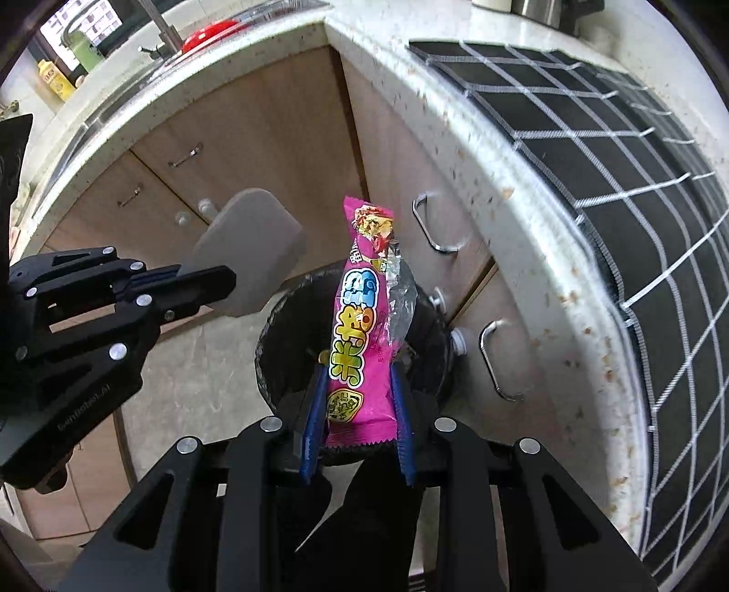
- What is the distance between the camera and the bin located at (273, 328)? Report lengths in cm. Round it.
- 36 cm.
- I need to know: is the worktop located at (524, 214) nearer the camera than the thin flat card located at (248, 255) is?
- Yes.
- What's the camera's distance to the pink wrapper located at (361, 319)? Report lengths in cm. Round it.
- 13 cm.
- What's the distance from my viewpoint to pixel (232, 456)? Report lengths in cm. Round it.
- 6 cm.
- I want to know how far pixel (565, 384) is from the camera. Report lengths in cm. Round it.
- 10 cm.
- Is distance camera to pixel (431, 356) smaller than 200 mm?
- No.
